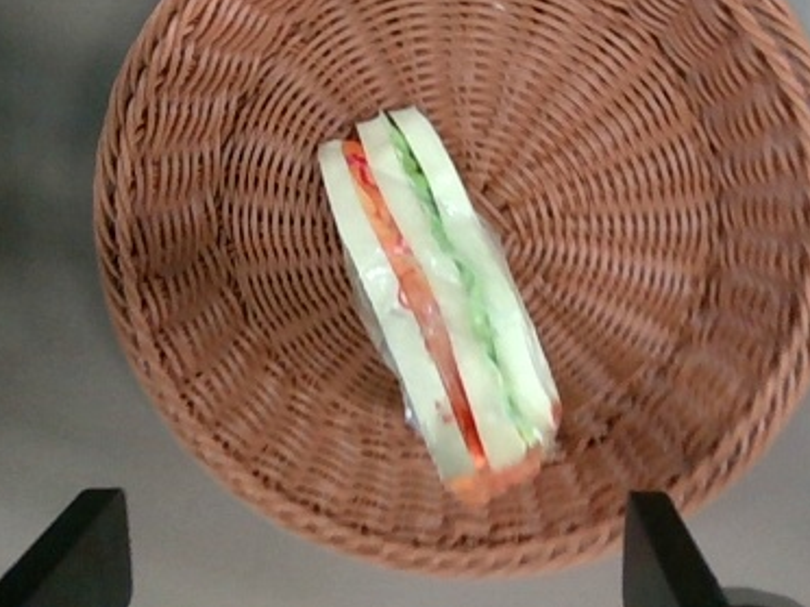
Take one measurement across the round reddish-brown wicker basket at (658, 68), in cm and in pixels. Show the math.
Actual size ≈ 29.1 cm
Opposite edges: (136, 370), (808, 44)
Size in pixels = sqrt((808 - 136)^2 + (370 - 44)^2) = 747 px
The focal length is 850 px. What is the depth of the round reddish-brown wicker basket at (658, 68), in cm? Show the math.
Distance = focal length * actual size / size in pixels = 850 * 29.1 / 747 = 33.1 cm
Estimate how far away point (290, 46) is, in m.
0.35
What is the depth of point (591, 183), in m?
0.35
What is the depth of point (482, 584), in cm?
42.7
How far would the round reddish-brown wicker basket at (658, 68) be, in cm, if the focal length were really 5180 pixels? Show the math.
Distance = focal length * actual size / size in pixels = 5180 * 29.1 / 747 = 201.8 cm
